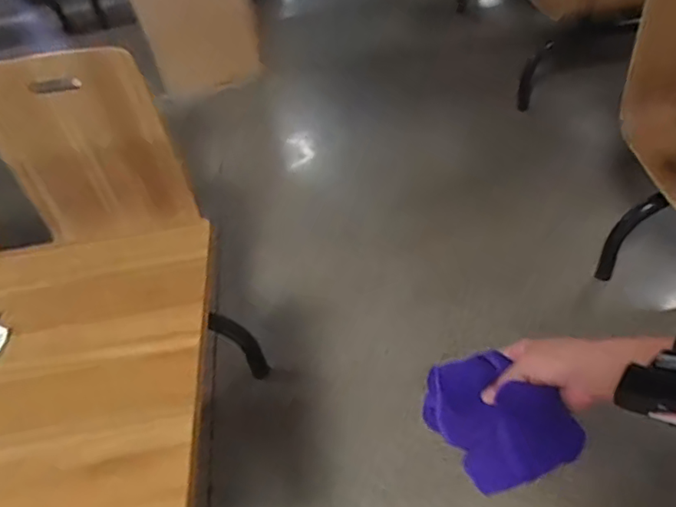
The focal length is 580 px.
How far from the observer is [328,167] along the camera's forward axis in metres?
2.162

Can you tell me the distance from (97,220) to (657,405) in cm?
134.5

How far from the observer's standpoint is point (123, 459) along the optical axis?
0.684m

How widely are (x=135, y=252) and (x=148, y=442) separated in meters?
0.344

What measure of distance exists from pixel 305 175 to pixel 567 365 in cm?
174.5

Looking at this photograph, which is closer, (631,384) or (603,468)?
(631,384)

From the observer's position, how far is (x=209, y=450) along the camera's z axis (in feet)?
4.506

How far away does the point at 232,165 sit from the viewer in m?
2.077

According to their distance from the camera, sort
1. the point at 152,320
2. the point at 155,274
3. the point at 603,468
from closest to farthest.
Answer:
the point at 152,320 < the point at 155,274 < the point at 603,468

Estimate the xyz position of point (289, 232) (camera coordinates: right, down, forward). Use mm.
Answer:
(-164, -68, 2086)

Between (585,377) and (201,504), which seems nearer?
(585,377)

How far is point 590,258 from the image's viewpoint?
1.724m

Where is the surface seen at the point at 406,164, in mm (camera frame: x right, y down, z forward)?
(257, -323, 2149)

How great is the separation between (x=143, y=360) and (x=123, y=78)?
727 millimetres

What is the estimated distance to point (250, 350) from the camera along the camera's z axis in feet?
5.153

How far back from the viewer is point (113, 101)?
1.313m

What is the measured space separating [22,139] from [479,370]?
1.189 metres

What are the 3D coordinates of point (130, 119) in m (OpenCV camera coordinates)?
(-0.440, -0.284, 1.339)

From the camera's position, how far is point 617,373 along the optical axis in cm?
46.0

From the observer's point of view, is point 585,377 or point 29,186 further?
point 29,186

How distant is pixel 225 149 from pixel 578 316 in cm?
131.0

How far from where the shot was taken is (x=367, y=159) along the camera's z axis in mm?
2175

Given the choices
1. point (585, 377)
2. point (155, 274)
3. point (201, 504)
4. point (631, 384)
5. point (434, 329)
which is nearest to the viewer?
point (631, 384)
